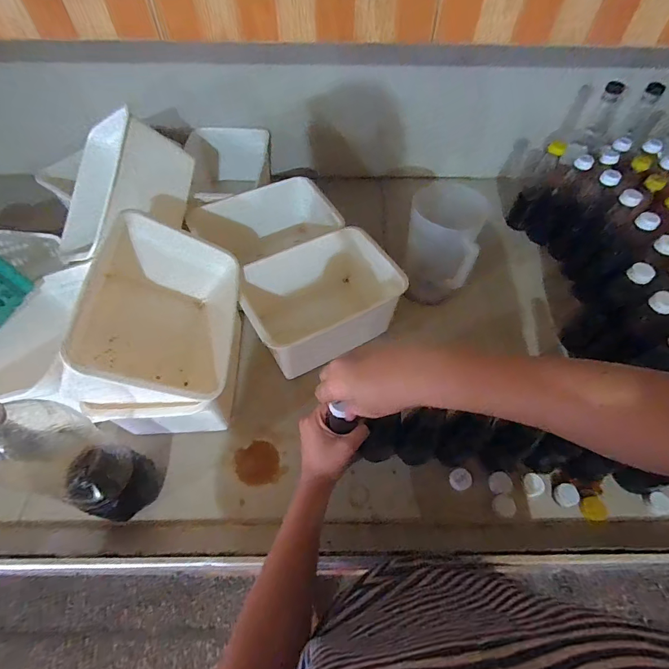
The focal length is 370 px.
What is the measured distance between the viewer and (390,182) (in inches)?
39.40

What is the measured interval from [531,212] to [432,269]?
1.275ft

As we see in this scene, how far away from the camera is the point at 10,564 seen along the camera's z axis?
1.623ft

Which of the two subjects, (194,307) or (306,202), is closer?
(194,307)

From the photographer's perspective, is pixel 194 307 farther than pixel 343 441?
Yes

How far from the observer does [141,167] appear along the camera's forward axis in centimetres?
64.4

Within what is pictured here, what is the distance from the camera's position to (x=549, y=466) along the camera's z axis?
61.2 centimetres

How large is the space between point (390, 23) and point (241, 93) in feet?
1.55

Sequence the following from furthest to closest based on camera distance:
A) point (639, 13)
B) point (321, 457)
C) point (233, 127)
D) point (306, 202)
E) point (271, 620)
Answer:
point (233, 127)
point (306, 202)
point (639, 13)
point (321, 457)
point (271, 620)

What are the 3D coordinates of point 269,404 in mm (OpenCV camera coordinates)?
(-117, 126, 674)

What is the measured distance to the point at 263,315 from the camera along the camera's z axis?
0.73 meters

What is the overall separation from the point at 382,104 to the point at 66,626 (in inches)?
66.16

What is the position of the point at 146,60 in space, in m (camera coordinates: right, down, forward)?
(-0.430, -0.629, 0.858)

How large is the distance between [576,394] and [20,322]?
2.668ft

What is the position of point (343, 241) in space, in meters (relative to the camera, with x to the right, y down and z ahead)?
(0.018, -0.182, 0.730)

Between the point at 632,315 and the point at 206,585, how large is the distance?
52.89 inches

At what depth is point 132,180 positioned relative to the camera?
63.8 centimetres

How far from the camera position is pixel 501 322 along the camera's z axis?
774 mm

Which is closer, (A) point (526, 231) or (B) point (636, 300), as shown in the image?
(B) point (636, 300)

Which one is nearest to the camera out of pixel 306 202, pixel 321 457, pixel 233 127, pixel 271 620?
pixel 271 620

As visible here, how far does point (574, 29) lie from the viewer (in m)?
0.55

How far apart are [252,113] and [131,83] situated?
0.949 ft

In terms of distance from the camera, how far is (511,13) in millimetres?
535
